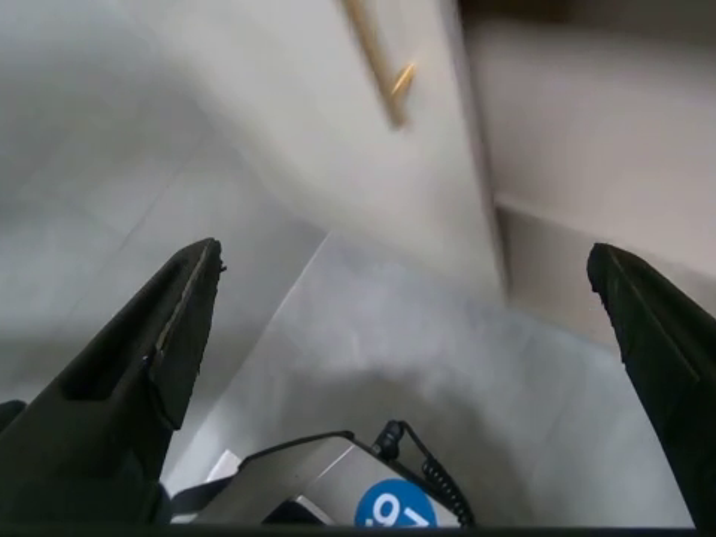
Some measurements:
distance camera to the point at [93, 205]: 622 mm
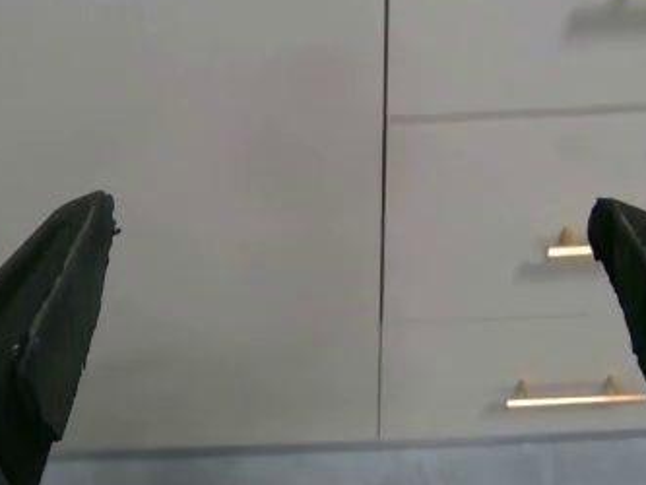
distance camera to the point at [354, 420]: 663 mm
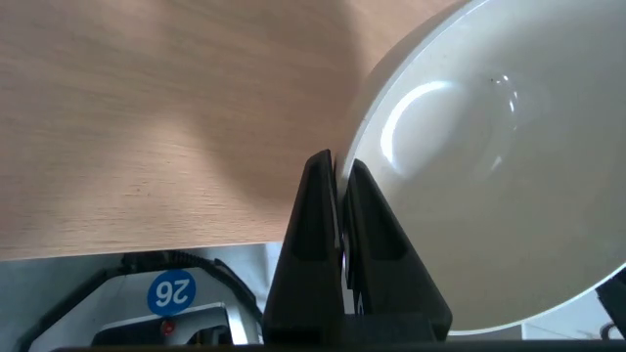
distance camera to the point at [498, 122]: 185 mm
